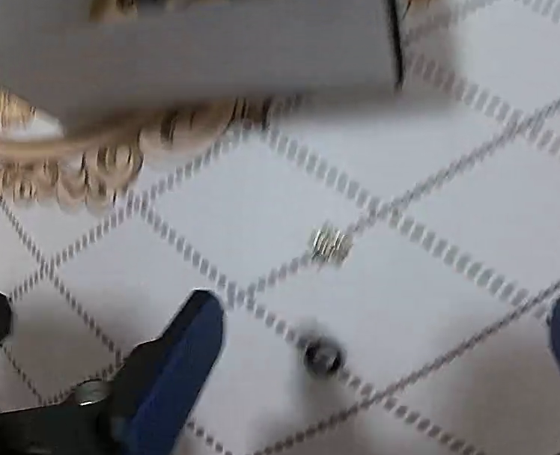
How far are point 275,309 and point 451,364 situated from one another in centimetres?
6.6

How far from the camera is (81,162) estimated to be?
0.686 ft

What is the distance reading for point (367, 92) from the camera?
0.172m

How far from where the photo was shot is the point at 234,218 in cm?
18.0

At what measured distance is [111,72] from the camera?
0.534 feet

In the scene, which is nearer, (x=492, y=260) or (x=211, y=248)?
(x=492, y=260)

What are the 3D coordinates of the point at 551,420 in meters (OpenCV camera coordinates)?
(0.091, 0.072, 0.133)

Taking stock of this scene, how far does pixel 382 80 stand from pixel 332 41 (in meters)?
0.034

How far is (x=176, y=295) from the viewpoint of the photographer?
0.600 ft

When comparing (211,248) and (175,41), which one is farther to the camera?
(211,248)

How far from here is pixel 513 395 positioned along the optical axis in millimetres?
139

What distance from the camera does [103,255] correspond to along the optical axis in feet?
0.646

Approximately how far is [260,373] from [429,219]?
8.4 centimetres

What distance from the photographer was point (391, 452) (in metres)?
0.149

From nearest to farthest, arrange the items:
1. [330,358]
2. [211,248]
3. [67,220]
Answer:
[330,358], [211,248], [67,220]

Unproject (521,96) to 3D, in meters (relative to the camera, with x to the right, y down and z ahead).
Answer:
(0.091, -0.049, 0.153)

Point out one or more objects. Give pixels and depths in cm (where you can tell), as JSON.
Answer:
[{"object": "small ring", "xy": [323, 354]}, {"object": "white box", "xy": [227, 50], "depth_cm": 14.6}, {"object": "diamond-patterned desk", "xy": [465, 143], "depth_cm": 15.7}]

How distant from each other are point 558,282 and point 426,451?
7.7cm
